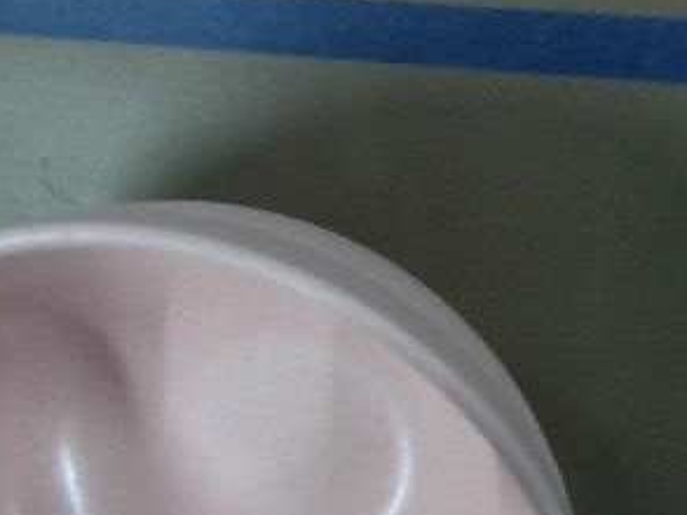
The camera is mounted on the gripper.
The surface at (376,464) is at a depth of 192 mm.
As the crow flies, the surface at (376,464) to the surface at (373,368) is 19 mm.
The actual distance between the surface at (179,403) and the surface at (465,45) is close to 82 mm.
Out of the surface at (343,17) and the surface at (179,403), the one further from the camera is the surface at (179,403).
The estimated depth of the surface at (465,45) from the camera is 167 mm.
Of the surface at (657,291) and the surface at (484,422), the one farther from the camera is the surface at (657,291).
